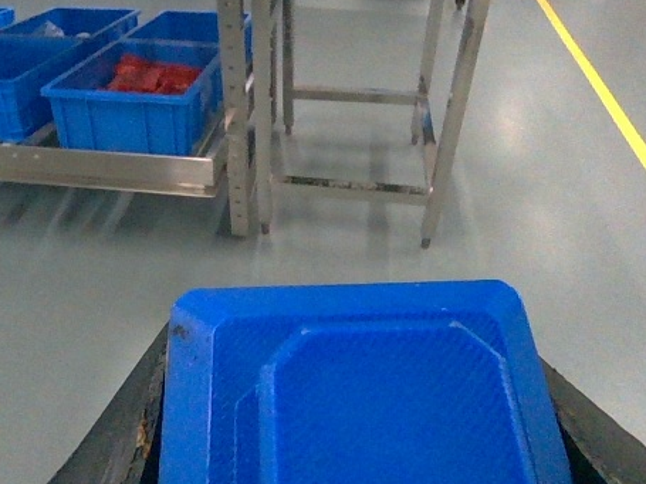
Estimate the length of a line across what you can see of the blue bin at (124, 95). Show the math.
Real size ≈ 40.5 cm
Edge pixels: (43, 91), (213, 101)
Size in pixels = √((213 - 43)² + (101 - 91)²) = 170 px
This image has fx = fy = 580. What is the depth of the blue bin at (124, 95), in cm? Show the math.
Distance = focal length × real size / size in pixels = 580 × 40.5 / 170 = 138.2 cm
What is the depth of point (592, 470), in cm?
6.7
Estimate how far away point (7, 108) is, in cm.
141.1
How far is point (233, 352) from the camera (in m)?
0.069
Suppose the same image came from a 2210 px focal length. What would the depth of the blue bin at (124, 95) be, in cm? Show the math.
Distance = focal length × real size / size in pixels = 2210 × 40.5 / 170 = 526.5 cm
